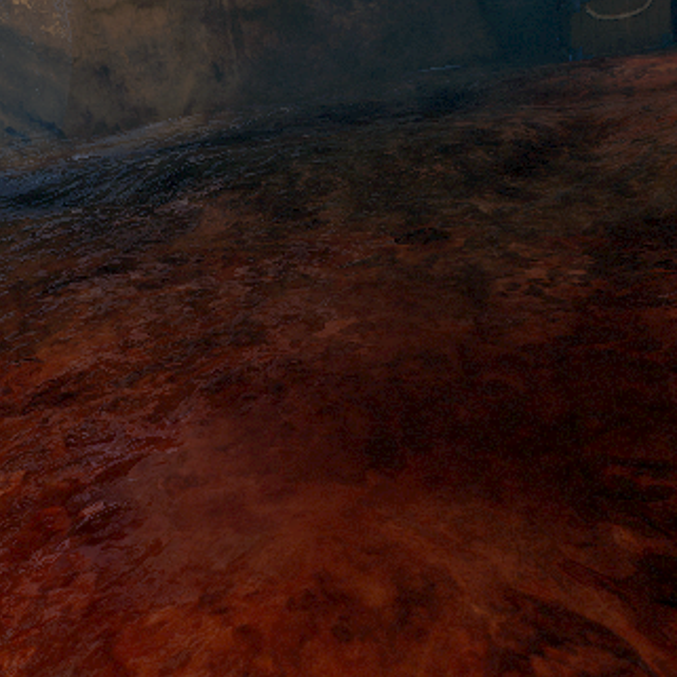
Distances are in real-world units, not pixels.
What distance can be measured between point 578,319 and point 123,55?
8.39 m

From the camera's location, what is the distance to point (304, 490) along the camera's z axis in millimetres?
1294

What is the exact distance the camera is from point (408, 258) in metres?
2.41

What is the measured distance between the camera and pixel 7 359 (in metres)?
2.03

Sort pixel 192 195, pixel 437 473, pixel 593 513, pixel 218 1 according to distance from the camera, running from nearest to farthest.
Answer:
pixel 593 513 → pixel 437 473 → pixel 192 195 → pixel 218 1

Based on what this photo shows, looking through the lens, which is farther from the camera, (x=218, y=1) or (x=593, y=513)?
(x=218, y=1)

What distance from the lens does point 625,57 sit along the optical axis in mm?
6223

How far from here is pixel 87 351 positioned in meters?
2.01

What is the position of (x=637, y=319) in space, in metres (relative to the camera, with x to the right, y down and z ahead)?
(0.71, -0.07, 1.77)

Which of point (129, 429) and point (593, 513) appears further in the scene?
point (129, 429)

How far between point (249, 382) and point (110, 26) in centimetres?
830

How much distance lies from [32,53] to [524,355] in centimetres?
1370

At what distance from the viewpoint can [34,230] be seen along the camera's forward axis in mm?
3284

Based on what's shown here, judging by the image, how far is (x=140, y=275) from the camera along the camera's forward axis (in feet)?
8.48

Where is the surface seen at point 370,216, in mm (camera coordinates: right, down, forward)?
(127, -539, 2910)

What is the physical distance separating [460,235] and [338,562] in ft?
5.73

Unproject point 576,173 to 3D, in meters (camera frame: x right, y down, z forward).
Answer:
(1.08, -0.78, 3.20)

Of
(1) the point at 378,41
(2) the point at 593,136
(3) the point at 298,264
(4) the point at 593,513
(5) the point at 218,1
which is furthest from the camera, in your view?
(1) the point at 378,41

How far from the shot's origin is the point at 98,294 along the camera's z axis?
2.43m

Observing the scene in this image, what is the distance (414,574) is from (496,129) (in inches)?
135

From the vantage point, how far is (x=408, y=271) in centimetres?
228

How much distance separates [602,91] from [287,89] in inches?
197
